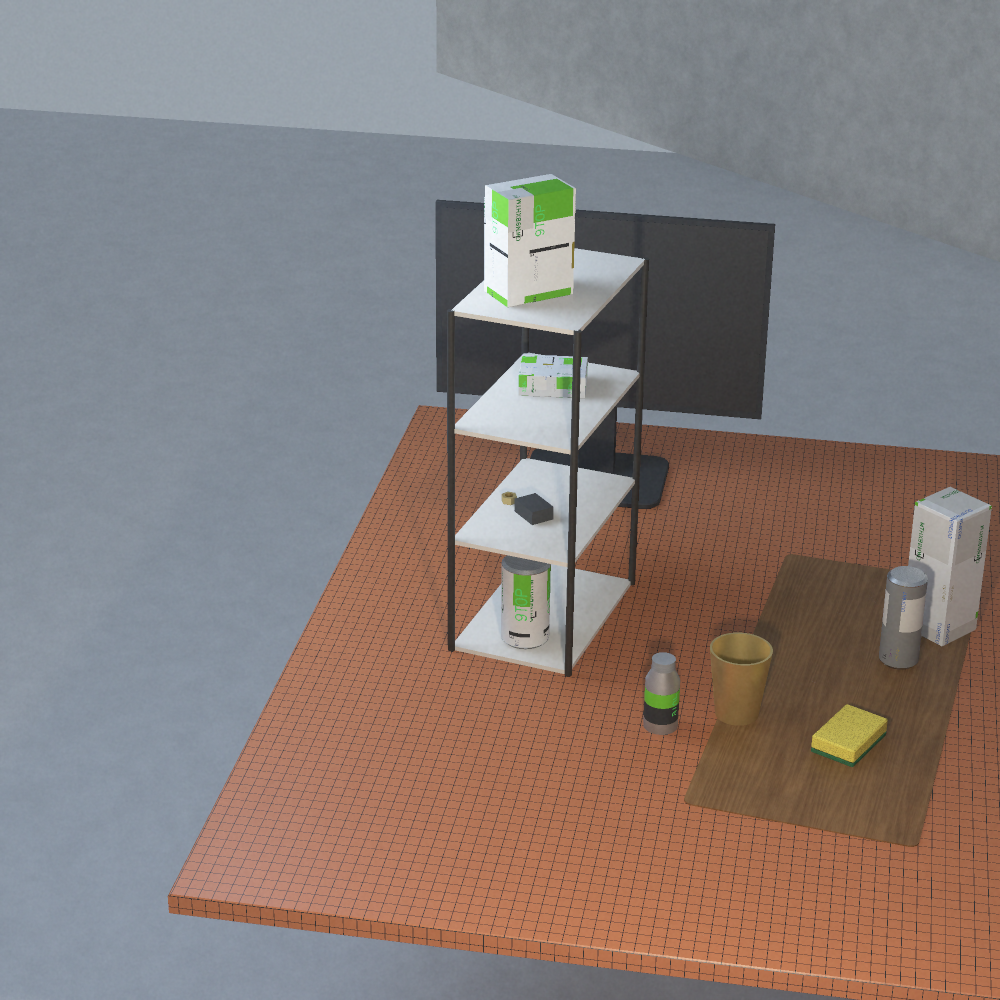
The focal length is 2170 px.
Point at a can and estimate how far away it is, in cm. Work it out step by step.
Position in the image: (525, 602)
Endpoints: (526, 559), (526, 648)
Size in the image = 648 - 559 = 89 px
Physical size ≈ 12.6 cm
Depth = focal length * physical size / size in the image = 2170 * 12.6 / 89 = 307.2 cm
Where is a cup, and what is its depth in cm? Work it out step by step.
Position in the image: (739, 676)
Endpoints: (741, 633), (741, 725)
Size in the image = 725 - 633 = 92 px
Physical size ≈ 11.8 cm
Depth = focal length * physical size / size in the image = 2170 * 11.8 / 92 = 278.3 cm
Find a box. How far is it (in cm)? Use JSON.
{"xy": [549, 376], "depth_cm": 286.6}
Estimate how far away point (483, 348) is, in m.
3.33
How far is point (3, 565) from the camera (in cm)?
475.9
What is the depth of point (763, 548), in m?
3.21
